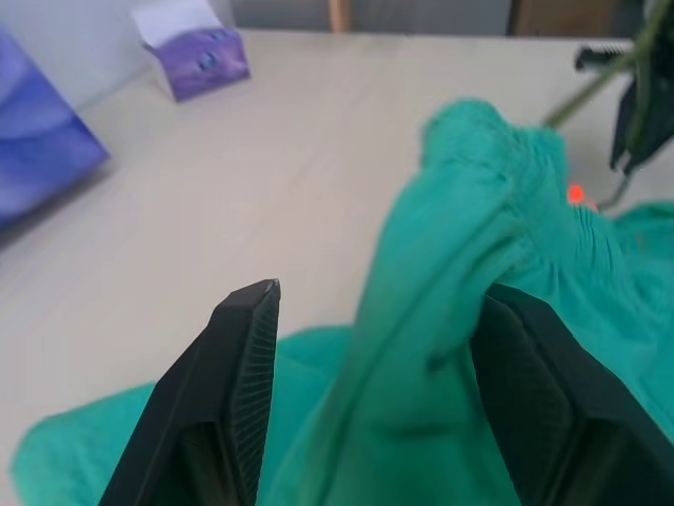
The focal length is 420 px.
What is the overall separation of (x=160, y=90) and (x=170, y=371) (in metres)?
0.665

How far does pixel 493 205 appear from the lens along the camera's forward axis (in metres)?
0.094

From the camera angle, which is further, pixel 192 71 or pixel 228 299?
pixel 192 71

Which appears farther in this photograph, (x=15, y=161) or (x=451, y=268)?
(x=15, y=161)

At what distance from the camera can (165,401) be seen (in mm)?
65

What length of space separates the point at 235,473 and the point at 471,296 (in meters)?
0.054

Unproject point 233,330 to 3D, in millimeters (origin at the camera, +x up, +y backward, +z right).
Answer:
(-13, -75, -18)

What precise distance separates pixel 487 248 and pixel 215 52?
0.632 meters

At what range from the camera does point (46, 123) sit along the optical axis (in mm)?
400

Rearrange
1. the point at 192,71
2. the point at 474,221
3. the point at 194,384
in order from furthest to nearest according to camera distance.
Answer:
the point at 192,71 > the point at 474,221 > the point at 194,384

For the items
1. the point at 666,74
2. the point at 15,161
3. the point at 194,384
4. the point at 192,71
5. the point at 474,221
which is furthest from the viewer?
the point at 192,71

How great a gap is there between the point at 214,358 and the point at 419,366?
0.130 ft

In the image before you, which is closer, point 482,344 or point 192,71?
point 482,344

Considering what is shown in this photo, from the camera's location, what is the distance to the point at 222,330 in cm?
7.5

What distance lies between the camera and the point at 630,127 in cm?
26.3

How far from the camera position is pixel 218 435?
61 mm

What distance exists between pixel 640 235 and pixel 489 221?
22.2 centimetres

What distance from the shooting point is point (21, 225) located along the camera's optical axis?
402 mm

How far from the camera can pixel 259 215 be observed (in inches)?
14.89

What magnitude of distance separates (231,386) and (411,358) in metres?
0.036

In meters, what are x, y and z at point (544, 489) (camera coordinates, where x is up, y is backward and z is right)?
(-0.038, -0.067, 0.034)

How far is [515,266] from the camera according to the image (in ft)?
0.300

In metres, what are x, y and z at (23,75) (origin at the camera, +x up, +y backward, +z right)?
(0.172, -0.390, -0.295)
